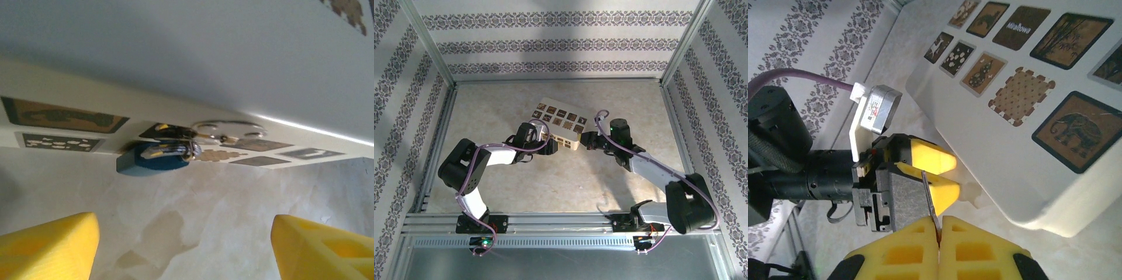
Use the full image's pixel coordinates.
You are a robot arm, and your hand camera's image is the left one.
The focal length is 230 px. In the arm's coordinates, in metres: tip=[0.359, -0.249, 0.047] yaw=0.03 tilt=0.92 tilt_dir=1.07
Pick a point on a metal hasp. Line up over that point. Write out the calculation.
Metal hasp: pixel (229, 129)
Where the gripper would land: (151, 223)
Error right in the image ≈ -0.014 m (measured parallel to the ground, though from here the point appears right of the landing spot)
Error up in the image ≈ 0.026 m
Image right, in the arm's axes = (cos(yaw), sin(yaw)) = (cos(0.03), sin(0.03)) = (1.000, 0.030)
Image up, in the arm's axes = (-sin(yaw), cos(yaw)) = (-0.030, 1.000)
Move = error right · image right + error up · image up = -0.014 · (1.000, 0.030) + 0.026 · (-0.030, 1.000) = (-0.015, 0.026) m
Target = tip + move = (0.359, -0.249) + (-0.015, 0.026) = (0.344, -0.223) m
Distance to move = √((-0.015)² + 0.026²) = 0.030 m
Lined up to begin with (within 0.02 m)? 0.030 ≥ 0.02, so no
